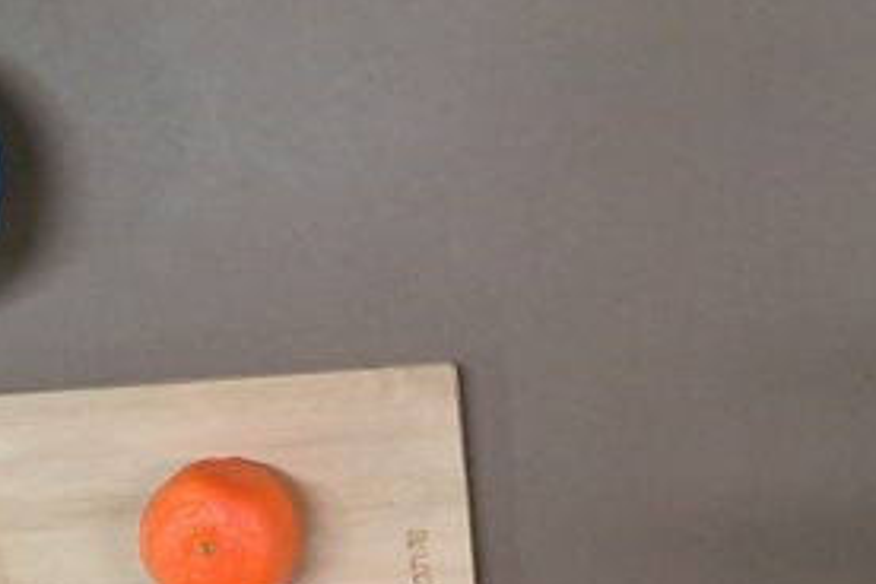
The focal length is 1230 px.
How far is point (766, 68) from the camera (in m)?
0.595
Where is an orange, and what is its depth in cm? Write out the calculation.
Pixel: (223, 534)
Endpoints: (141, 534), (299, 534)
Span in the image = 299 − 141 = 158 px
True span ≈ 7.5 cm
Depth = focal length × true span ÷ span in the image = 1230 × 7.5 ÷ 158 = 58.4 cm
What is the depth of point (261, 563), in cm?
58.4
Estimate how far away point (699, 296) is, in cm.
61.4
